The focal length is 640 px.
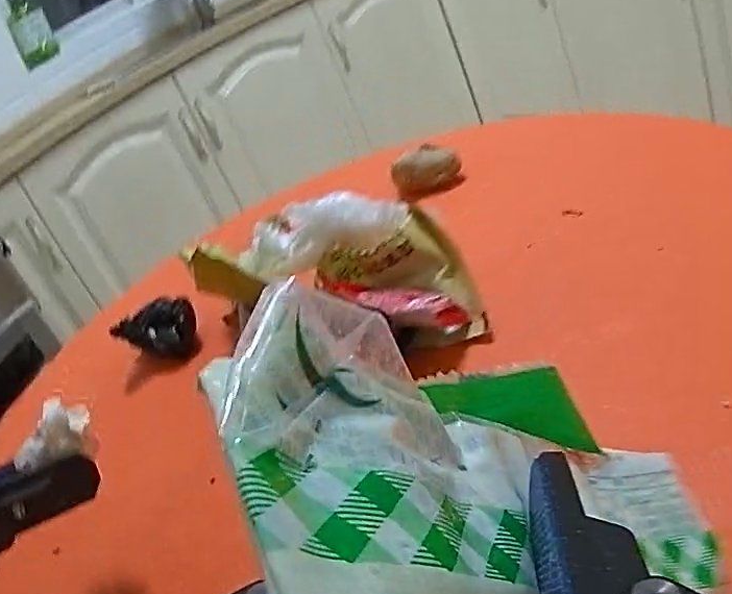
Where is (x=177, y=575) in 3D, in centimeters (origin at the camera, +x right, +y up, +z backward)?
(-7.8, -10.9, -23.3)

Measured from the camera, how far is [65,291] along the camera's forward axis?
1.345m

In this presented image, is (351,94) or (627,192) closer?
(627,192)

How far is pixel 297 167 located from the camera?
164.4 centimetres

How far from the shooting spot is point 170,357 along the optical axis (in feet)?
1.239

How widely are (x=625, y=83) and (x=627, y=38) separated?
0.434 feet

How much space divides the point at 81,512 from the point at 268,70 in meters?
1.408

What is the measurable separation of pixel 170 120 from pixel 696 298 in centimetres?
138.0

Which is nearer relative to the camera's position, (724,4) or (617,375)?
(617,375)

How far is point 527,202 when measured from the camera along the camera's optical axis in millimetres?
352

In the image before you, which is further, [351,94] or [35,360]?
[351,94]

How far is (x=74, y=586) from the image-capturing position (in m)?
0.252

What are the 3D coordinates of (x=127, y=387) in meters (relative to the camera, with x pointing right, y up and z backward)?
(-0.146, -0.053, -0.373)

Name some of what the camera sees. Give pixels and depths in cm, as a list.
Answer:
- slippery green-checked plastic wrapper (390, 529): 8.9 cm

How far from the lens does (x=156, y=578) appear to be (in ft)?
0.775

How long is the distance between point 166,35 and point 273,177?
2.318 feet

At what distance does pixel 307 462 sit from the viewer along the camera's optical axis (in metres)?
0.094

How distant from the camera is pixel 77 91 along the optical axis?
1727 millimetres
